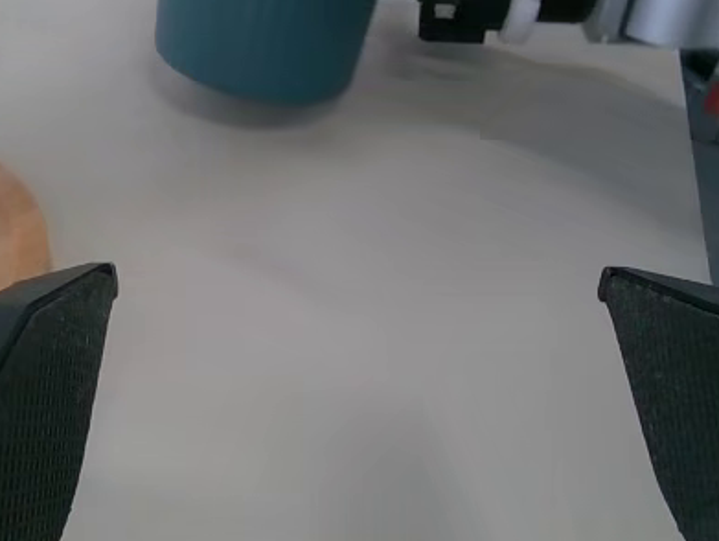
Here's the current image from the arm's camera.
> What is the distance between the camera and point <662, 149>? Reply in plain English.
That's 30.1 cm.
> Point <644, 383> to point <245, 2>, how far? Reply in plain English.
roughly 17.2 cm
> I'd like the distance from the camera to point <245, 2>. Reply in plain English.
Looks like 21.7 cm.
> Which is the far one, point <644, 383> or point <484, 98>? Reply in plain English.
Point <484, 98> is the farther one.
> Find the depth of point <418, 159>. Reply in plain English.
Close to 26.0 cm.
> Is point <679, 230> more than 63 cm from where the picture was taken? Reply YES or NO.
NO.
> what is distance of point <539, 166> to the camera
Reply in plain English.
Depth: 27.3 cm.
